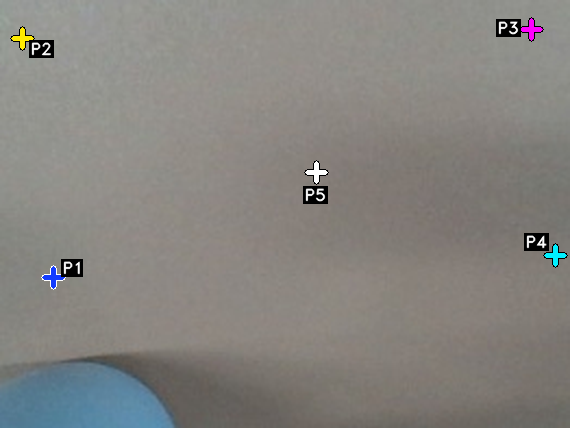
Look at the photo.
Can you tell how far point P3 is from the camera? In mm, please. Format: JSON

{"value_mm": 220}

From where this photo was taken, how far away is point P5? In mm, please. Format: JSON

{"value_mm": 227}

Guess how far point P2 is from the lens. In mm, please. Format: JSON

{"value_mm": 221}

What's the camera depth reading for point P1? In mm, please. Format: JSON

{"value_mm": 233}

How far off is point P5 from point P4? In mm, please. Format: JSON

{"value_mm": 70}

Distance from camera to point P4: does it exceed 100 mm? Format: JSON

{"value": true}

